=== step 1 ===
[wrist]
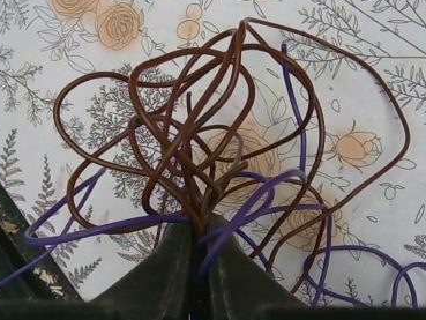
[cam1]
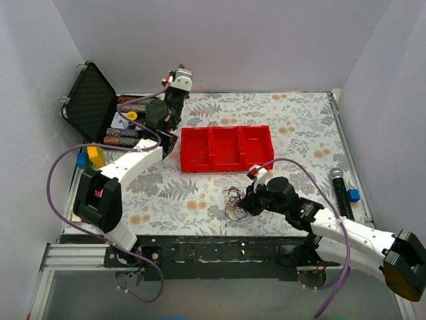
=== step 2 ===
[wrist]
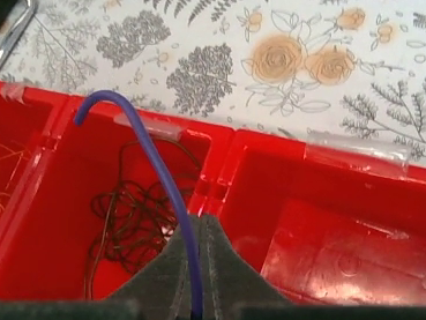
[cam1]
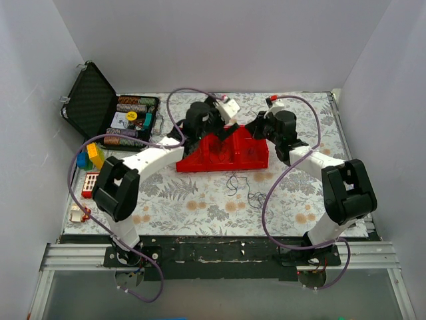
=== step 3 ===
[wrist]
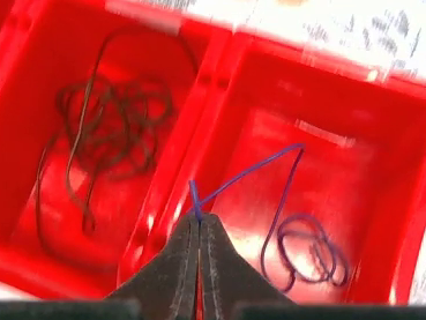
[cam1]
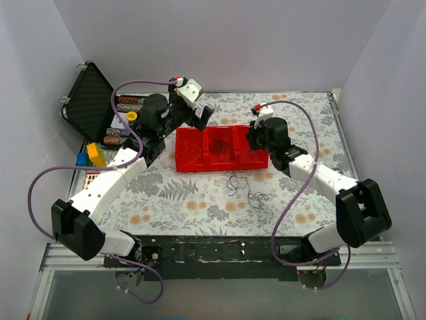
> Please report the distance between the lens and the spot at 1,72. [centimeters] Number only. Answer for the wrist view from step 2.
45.7
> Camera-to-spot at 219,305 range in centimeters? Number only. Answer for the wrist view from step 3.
7.7
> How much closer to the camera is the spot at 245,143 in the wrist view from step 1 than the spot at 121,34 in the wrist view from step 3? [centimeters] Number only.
5.0
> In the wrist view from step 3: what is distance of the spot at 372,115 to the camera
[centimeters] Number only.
26.0
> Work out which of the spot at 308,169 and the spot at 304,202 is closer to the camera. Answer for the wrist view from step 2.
spot at 308,169
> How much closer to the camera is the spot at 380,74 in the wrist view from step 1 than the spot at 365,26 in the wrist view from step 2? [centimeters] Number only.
11.0
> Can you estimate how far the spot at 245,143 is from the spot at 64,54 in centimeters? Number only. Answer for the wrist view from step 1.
12.2
